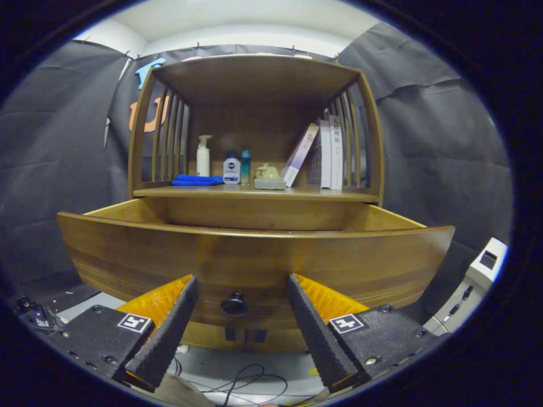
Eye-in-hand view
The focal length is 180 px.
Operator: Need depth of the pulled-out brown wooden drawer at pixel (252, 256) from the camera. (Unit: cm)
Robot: 13.4 centimetres
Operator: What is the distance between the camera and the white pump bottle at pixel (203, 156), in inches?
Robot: 22.6 inches
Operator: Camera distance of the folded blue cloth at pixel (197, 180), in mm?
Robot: 519 millimetres
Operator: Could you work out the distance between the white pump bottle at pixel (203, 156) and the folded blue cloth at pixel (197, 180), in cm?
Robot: 12.0 centimetres
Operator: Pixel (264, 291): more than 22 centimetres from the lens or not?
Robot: nope
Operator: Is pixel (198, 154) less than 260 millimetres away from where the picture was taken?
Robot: nope
